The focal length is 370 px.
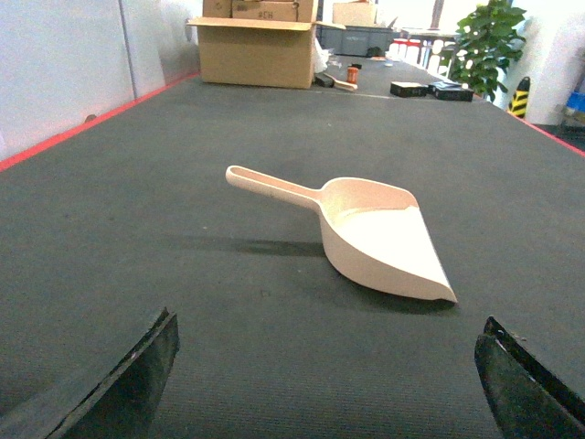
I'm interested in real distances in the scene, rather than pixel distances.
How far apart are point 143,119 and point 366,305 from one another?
886 mm

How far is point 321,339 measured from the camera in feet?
1.162

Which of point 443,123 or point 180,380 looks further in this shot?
point 443,123

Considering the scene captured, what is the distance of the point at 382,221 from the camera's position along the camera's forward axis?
1.801ft

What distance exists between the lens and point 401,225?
542 mm

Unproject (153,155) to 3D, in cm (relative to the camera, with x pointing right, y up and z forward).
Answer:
(-31.0, 15.1, 76.6)

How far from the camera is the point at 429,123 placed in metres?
1.116

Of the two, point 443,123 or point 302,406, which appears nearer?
point 302,406

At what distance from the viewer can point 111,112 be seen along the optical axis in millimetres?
1069

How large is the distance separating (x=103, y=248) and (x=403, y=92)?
4.429 feet

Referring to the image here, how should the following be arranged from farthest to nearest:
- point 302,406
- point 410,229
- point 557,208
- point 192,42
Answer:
point 192,42
point 557,208
point 410,229
point 302,406

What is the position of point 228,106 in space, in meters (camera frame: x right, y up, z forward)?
(-0.238, 0.392, 1.189)

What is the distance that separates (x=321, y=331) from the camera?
0.363 meters

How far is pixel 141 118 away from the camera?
1.020 meters

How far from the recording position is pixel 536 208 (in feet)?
2.080

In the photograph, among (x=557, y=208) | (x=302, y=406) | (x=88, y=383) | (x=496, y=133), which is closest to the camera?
(x=88, y=383)

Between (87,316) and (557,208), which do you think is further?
(557,208)

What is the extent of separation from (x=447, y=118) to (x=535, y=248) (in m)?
0.800

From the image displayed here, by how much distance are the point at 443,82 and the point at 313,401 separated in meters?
1.628

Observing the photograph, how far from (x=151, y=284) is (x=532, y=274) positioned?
46.1 centimetres

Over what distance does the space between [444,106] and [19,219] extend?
4.382 feet

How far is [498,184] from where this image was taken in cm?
72.7

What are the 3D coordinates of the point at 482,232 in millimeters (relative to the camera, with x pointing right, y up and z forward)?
(271, -8, 549)
